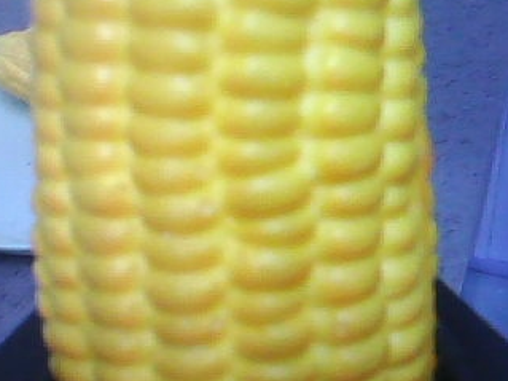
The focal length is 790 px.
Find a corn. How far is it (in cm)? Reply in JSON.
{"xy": [236, 233], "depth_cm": 7.9}
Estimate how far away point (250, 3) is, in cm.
7.5
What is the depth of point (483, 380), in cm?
8.3
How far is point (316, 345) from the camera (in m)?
0.08
